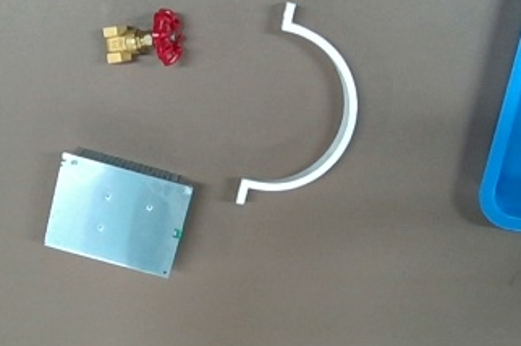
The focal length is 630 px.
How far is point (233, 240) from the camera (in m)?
0.653
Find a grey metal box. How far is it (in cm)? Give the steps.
Pixel: (117, 209)
Edges: (53, 194), (181, 228)
Size in the image = √((181 − 53)² + (228 − 194)²) = 132 px
Real size ≈ 13.0 cm
Distance = focal length × real size / size in the image = 630 × 13.0 / 132 = 62.0 cm
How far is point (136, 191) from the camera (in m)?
0.608
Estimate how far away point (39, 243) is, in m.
0.667
